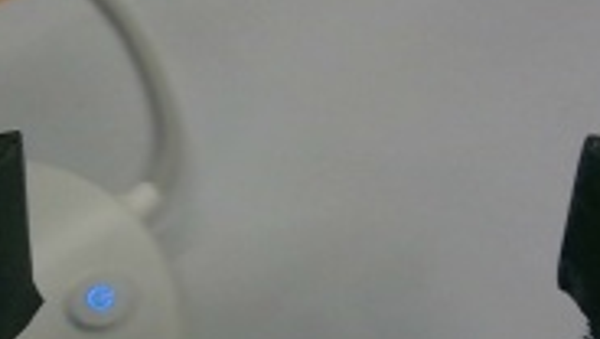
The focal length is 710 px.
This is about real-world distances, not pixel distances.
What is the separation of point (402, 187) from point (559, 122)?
6.9 centimetres

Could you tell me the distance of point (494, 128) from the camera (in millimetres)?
262

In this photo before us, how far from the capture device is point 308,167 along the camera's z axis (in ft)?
0.797

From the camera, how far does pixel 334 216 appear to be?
0.755 ft

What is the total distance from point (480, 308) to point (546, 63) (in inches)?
4.71

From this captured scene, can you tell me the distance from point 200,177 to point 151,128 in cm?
2.8

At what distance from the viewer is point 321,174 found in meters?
0.241

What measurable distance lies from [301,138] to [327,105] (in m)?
0.020

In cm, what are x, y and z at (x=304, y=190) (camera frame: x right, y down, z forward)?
(0.1, 0.7, 23.6)

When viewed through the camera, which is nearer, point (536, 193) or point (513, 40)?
point (536, 193)

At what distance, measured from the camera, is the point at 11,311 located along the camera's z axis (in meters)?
0.089

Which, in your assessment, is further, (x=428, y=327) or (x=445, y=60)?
(x=445, y=60)

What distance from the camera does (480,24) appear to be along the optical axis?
30.2 cm

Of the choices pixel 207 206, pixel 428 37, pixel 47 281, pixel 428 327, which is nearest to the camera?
pixel 47 281

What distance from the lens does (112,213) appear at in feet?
0.612

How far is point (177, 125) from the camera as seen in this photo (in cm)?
25.1

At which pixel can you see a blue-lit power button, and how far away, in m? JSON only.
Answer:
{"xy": [96, 298], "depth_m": 0.169}

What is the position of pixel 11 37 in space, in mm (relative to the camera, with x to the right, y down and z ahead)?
(-116, -53, 273)
